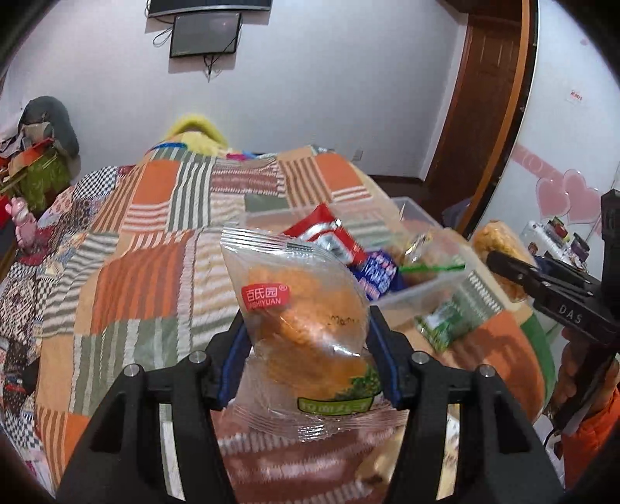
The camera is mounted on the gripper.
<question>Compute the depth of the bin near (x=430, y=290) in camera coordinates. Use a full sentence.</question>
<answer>The image puts the bin near (x=430, y=290) at a depth of 21.8 cm.</answer>
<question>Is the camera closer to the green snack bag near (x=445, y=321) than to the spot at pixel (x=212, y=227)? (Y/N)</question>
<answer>Y</answer>
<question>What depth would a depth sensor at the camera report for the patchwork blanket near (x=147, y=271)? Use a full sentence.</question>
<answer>In this image, the depth of the patchwork blanket near (x=147, y=271) is roughly 28.4 cm.</answer>
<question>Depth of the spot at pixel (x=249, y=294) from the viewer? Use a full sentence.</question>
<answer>The z-distance from the camera to the spot at pixel (x=249, y=294) is 9.9 cm.</answer>
